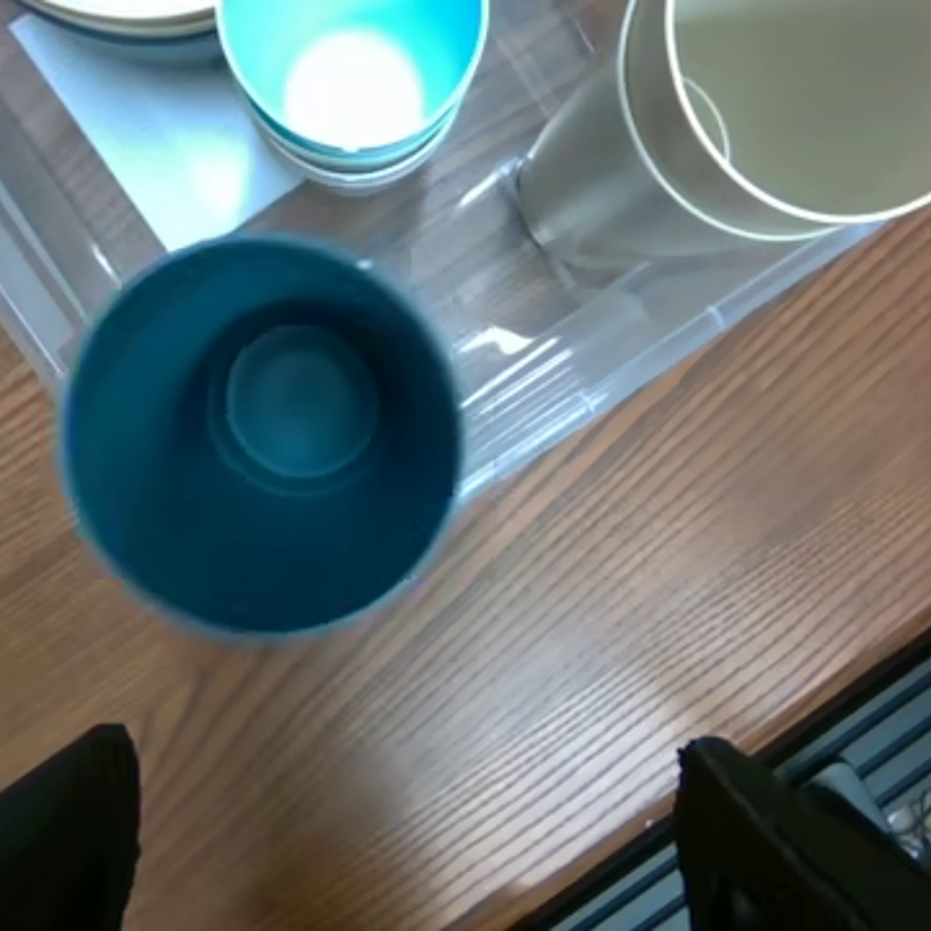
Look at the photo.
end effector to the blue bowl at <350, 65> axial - 24 centimeters
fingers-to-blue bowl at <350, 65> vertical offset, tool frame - 7 centimeters up
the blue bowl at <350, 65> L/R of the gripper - left
